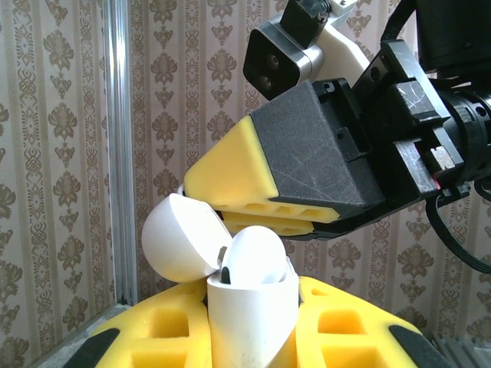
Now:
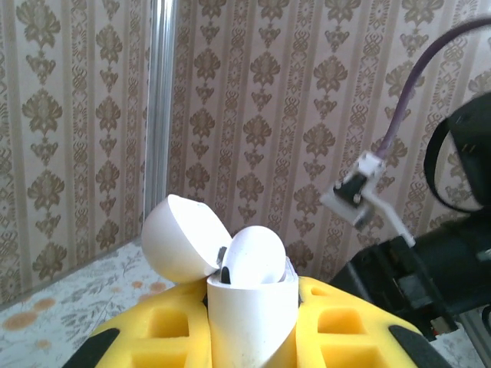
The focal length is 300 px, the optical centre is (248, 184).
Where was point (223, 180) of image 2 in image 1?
hidden
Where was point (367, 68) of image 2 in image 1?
hidden
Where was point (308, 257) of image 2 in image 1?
hidden
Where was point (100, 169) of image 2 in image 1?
[62, 247]
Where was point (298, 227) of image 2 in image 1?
hidden
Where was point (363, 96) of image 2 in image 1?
hidden
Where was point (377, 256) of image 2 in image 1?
moved
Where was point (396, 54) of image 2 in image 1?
hidden
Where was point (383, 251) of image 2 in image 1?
moved
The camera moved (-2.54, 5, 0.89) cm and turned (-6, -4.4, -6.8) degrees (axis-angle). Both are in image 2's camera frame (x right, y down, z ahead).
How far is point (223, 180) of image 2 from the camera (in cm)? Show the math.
In image 1: hidden, so can't triangulate
Estimated depth ≈ 73.7 cm
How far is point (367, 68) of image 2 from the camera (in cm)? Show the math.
In image 1: hidden, so can't triangulate
Estimated depth ≈ 58.7 cm
